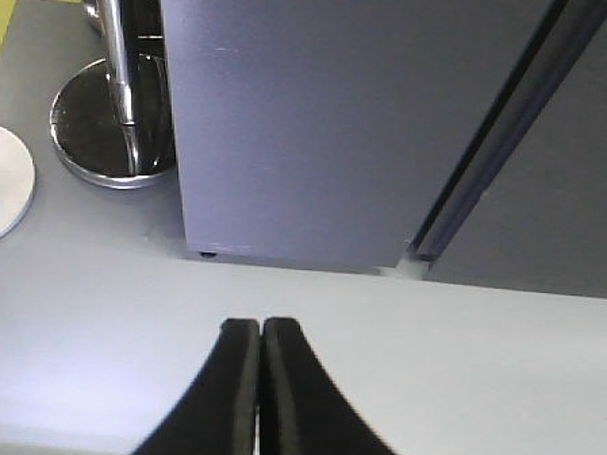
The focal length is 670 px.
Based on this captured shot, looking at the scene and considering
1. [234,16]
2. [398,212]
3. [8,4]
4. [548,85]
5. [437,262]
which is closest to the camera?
[234,16]

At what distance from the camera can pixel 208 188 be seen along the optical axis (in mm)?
953

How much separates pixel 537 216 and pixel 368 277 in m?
0.321

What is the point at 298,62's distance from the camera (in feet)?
2.332

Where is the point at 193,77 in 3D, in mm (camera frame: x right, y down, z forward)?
(-123, -169, 735)

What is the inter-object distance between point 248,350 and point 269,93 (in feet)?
2.221

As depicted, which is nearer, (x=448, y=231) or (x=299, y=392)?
(x=299, y=392)

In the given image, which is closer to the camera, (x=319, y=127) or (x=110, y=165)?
(x=319, y=127)

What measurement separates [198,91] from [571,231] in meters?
0.610

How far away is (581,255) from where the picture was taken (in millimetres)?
1099

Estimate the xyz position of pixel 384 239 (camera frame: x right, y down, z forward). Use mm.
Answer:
(128, 19, 1069)

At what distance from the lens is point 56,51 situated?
1369 mm

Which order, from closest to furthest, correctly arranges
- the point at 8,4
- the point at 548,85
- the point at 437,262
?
the point at 548,85
the point at 437,262
the point at 8,4

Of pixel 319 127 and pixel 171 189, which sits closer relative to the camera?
pixel 319 127

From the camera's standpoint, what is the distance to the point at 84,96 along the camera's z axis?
1275mm

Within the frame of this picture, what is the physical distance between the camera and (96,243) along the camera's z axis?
1.190m

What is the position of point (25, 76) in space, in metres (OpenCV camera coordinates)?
(-0.576, -0.313, 1.338)

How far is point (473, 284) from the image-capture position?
1.216 metres

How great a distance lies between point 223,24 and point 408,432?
2.400 feet

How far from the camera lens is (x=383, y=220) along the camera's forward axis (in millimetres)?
1016

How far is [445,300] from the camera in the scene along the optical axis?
3.922ft

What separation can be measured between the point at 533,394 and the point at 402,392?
0.218 m

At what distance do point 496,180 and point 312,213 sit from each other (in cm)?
26.7
